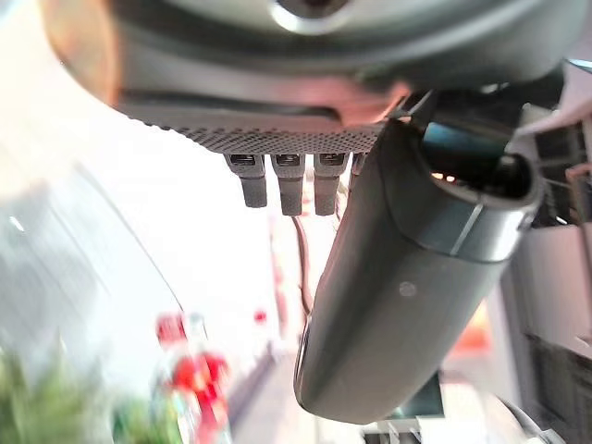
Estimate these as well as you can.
Q: How far away does pixel (312, 376) sit from the point where this was shot?
[a] 9.7 cm [b] 5.6 cm [c] 3.2 cm [d] 16.9 cm
A: [a] 9.7 cm
Q: What distance separates pixel (361, 302) from pixel (378, 64)?
[a] 5.0 cm [b] 2.0 cm [c] 7.8 cm [d] 3.2 cm
A: [a] 5.0 cm
Q: What's the distance from my viewpoint to pixel (352, 347)?
[a] 7.8 cm [b] 19.6 cm [c] 4.9 cm [d] 12.4 cm
A: [a] 7.8 cm
Q: Pixel (370, 376) is how far from the camera?
[a] 4.5 cm [b] 8.6 cm
A: [b] 8.6 cm
Q: What's the z-distance of pixel (361, 302) from the camera?
[a] 11.5 cm [b] 6.8 cm
A: [b] 6.8 cm
Q: For this photo, is pixel (378, 64) or pixel (362, 382) closer to the camera?
[a] pixel (362, 382) [b] pixel (378, 64)
A: [b] pixel (378, 64)
